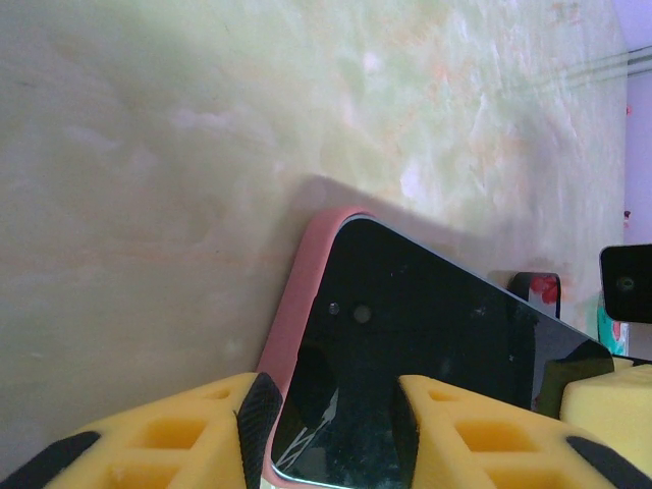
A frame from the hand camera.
Relative to the camera, the point at 482,90 sits at a depth of 20.7 cm.
Between the point at 534,440 and the point at 279,465, the object deeper in the scene is the point at 279,465.
The 3D distance between the point at 279,465 and the point at 47,72 comes to 9.6 cm.
In the real scene, the point at 482,90 and the point at 466,344 are separated by 13.3 cm, point to point.
From where the picture was taken, the point at 47,72 is about 6.9 cm away.
